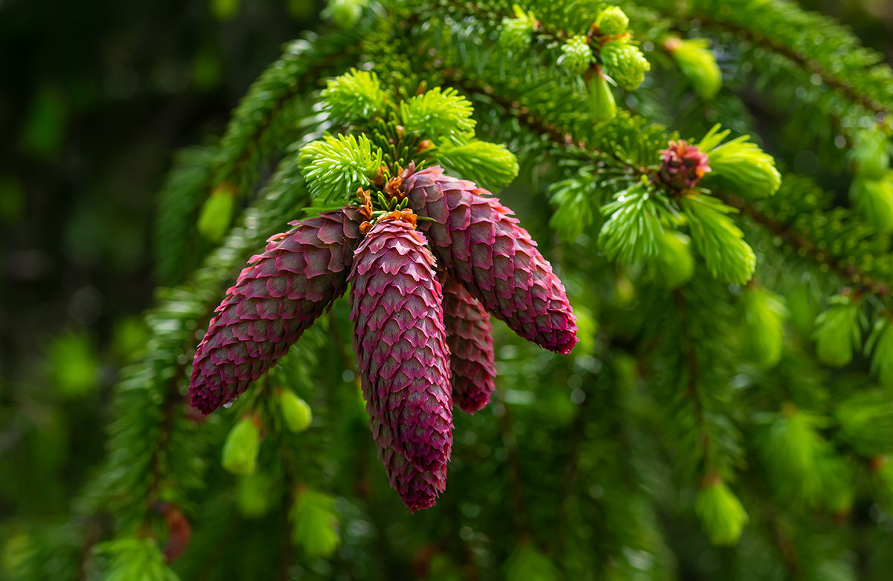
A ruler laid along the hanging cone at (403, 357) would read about 0.084 m.
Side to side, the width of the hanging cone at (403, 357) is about 0.026 m.
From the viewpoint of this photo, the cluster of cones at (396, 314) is 0.285 m away.
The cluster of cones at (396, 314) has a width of 0.110 m.
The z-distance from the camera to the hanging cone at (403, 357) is 0.282 m.
